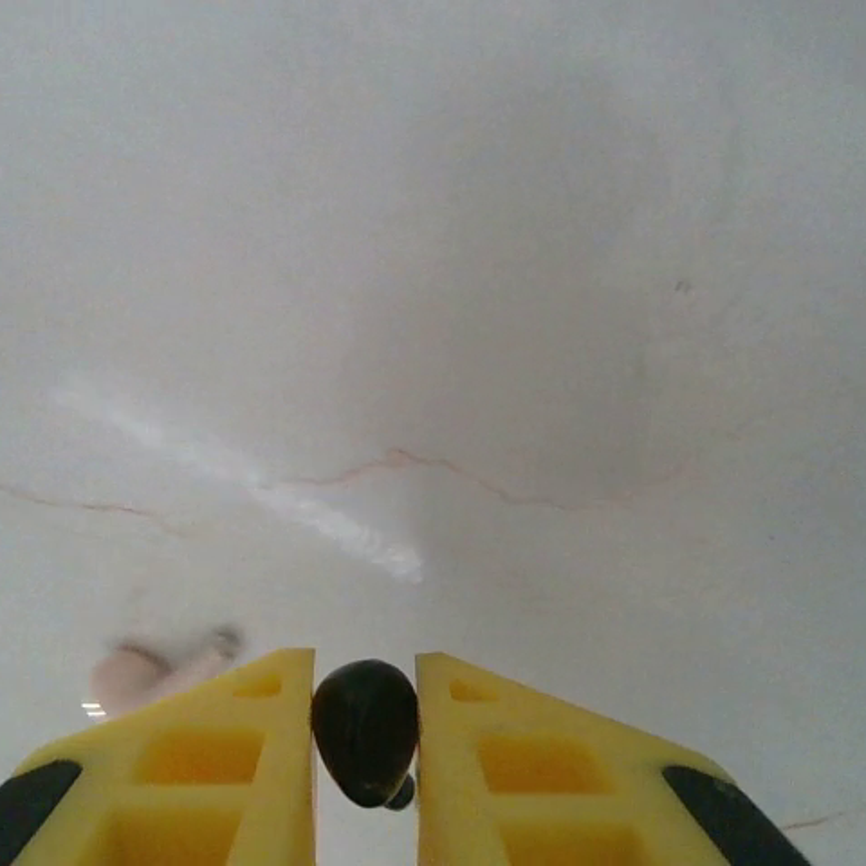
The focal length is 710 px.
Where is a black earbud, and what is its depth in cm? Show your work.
Position in the image: (363, 737)
Endpoints: (365, 661), (365, 807)
Size in the image = 807 - 661 = 146 px
Real size ~ 1.5 cm
Depth = focal length * real size / size in the image = 710 * 1.5 / 146 = 7.3 cm
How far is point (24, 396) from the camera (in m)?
0.13
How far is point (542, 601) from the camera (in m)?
0.13
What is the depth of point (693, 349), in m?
0.11
